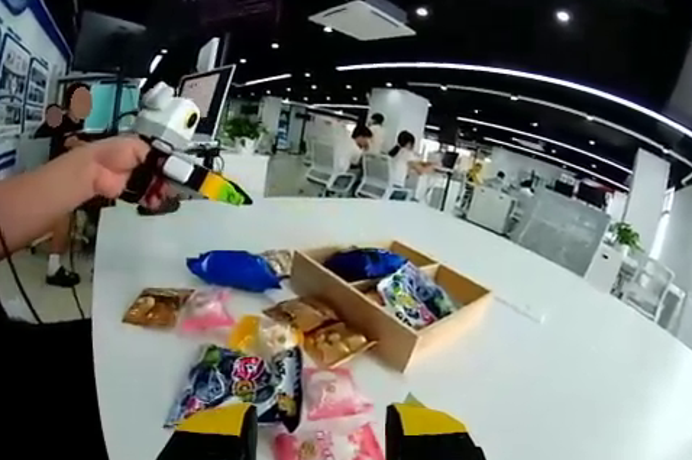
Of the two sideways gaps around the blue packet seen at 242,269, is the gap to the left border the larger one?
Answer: no
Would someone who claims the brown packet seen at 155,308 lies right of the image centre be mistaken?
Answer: yes
